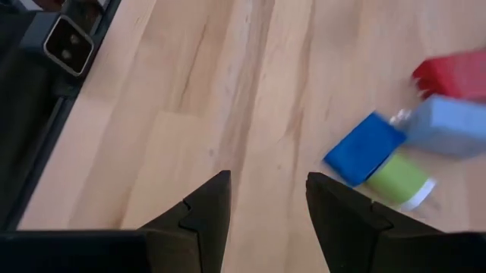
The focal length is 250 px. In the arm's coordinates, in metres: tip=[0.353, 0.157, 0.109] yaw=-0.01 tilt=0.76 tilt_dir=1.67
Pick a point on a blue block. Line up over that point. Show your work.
Blue block: pixel (355, 158)
Spot straight below the gripper: (269, 208)
Offset right in the picture ≈ 0.071 m
Offset up in the picture ≈ 0.036 m
Picture right, in the arm's axes = (cos(yaw), sin(yaw)) = (cos(-0.01), sin(-0.01)) = (1.000, -0.010)
Picture up, in the arm's axes = (-sin(yaw), cos(yaw)) = (0.010, 1.000)
Move = offset right × picture right + offset up × picture up = 0.071 × (1.000, -0.010) + 0.036 × (0.010, 1.000) = (0.071, 0.035) m
Goal = tip + move = (0.353, 0.157) + (0.071, 0.035) = (0.424, 0.192) m
Distance to move = √(0.071² + 0.035²) = 0.079 m
Lined up to begin with (within 0.02 m)? 0.079 ≥ 0.02, so no
